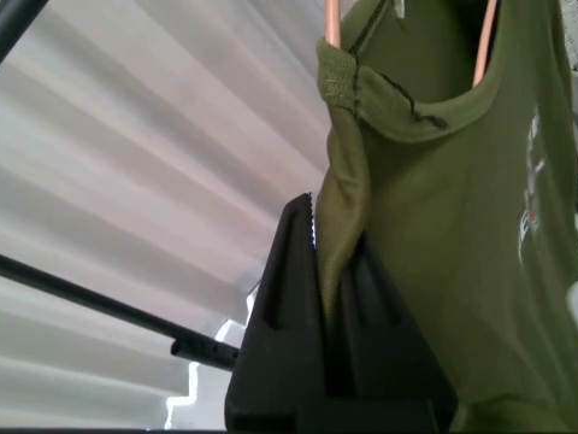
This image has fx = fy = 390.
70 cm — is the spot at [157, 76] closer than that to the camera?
no
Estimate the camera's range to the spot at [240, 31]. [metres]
Around 1.100 m.
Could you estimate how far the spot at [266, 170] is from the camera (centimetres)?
The depth is 135.3 cm.
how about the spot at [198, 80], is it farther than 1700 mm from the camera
no
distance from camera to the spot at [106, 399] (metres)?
Estimated at 1.394 m.
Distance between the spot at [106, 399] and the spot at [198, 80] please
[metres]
About 1.157 m, straight-line.
